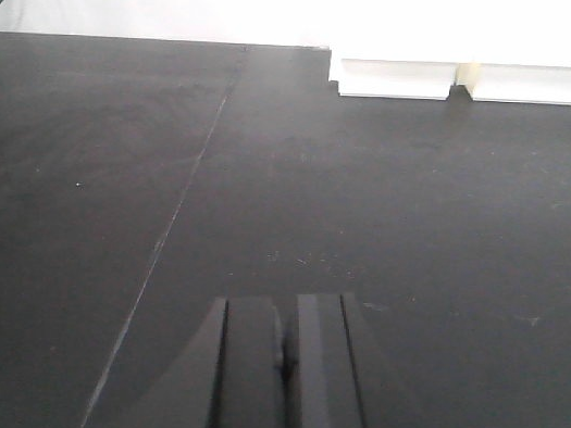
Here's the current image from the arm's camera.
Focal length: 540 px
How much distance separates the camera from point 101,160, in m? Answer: 0.494 meters.
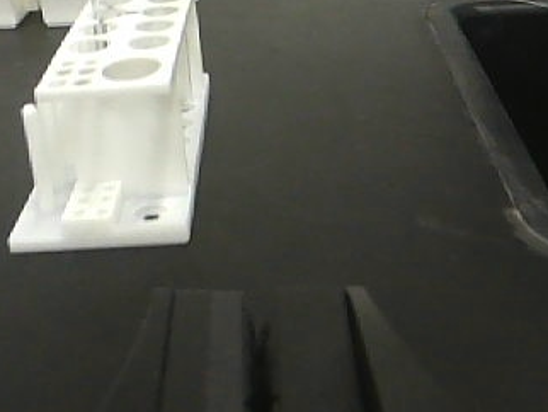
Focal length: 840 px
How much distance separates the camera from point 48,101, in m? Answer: 0.424 meters.
